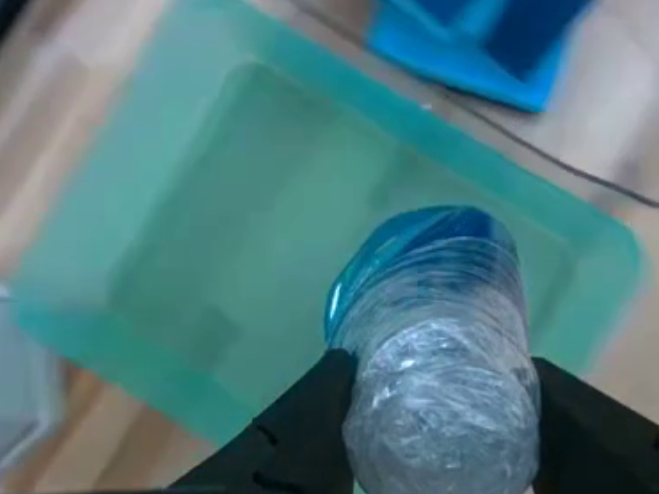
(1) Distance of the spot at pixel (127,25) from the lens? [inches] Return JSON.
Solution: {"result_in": 14.5}
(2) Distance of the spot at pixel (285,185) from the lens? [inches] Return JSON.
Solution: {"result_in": 13.7}
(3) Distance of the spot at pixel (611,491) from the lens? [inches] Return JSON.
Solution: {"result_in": 2.6}
